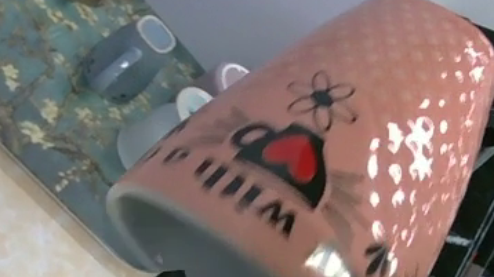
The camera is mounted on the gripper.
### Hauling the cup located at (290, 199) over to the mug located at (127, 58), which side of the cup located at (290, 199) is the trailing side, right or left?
right

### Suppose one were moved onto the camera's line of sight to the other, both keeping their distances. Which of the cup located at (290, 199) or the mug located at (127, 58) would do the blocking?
the cup

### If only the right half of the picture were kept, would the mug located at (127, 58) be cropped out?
yes

